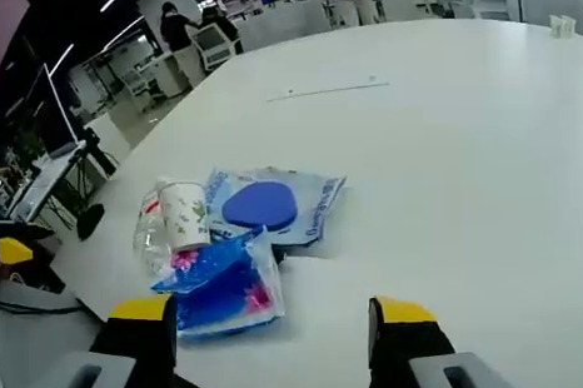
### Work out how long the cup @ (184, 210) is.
That's around 0.085m.

